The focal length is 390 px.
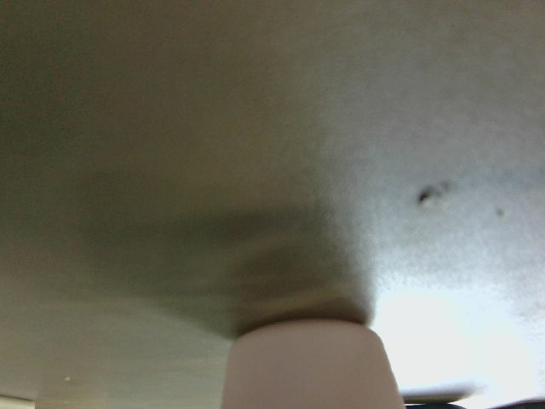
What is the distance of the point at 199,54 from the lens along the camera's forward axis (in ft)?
0.145

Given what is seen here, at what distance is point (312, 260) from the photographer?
92 millimetres

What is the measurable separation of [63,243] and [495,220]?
3.45 inches

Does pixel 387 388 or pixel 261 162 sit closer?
pixel 261 162

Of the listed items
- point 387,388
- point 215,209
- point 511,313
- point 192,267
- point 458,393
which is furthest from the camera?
point 458,393

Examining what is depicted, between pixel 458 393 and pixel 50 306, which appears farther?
pixel 458 393

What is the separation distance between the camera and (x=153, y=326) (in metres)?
0.134

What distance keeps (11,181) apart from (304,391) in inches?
3.28

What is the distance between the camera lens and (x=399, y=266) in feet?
0.319

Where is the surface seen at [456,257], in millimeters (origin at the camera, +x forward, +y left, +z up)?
(94, -44, -13)

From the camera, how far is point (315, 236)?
0.082 meters

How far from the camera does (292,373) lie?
0.353 feet

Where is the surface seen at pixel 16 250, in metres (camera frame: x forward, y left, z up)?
(0.083, 0.054, -0.010)

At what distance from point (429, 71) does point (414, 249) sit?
0.051m

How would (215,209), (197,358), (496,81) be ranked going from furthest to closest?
(197,358) → (215,209) → (496,81)

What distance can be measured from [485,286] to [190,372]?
0.516 feet

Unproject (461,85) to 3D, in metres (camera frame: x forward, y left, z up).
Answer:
(0.049, -0.024, 0.015)

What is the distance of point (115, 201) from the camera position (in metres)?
0.068

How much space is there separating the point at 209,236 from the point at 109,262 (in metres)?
0.027

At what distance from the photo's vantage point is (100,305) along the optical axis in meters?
0.113

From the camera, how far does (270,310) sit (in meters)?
0.123

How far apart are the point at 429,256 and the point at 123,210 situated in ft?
0.225

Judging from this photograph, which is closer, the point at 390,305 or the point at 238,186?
the point at 238,186
